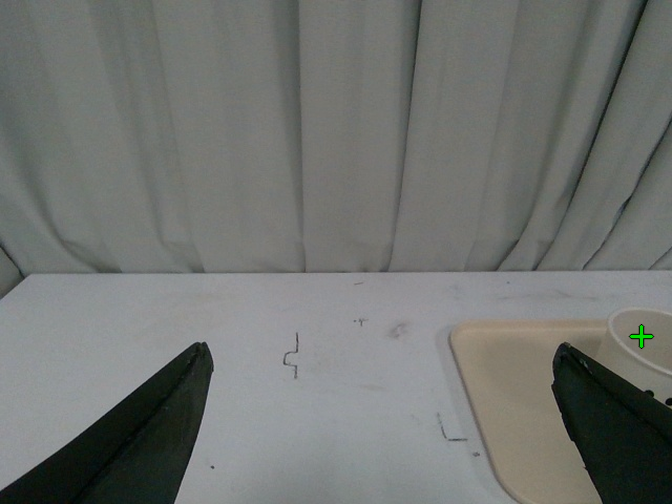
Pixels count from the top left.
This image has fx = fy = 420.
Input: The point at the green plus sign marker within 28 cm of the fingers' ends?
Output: No
